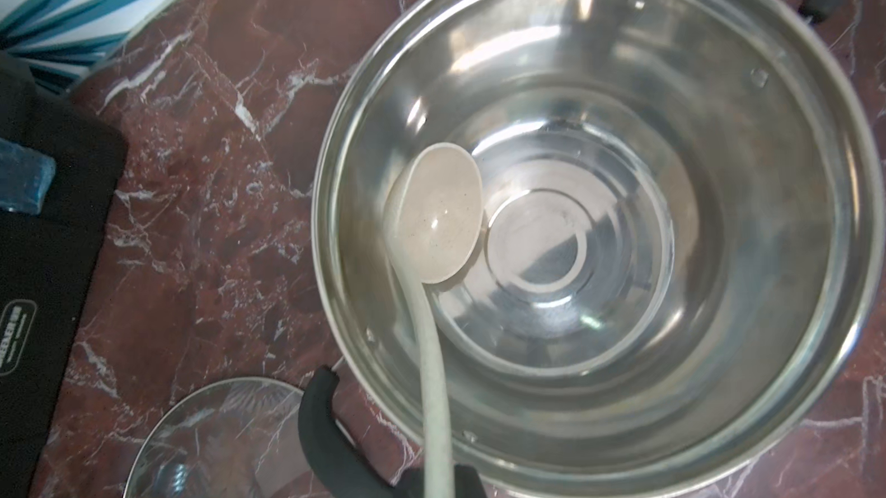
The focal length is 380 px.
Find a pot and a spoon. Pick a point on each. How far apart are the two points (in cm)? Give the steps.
Pot: at (652, 310), depth ≈ 27.3 cm
Spoon: at (432, 217), depth ≈ 25.7 cm
Gap in the image plane ≈ 17.0 cm
Depth gap = 27.3 − 25.7 = 1.6 cm
Straight-line distance = √(gap in the image plane² + depth gap²) = √(17.0² + 1.6²) = 17.1 cm
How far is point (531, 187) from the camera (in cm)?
30.1
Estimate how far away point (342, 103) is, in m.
0.209
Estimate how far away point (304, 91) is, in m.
0.353
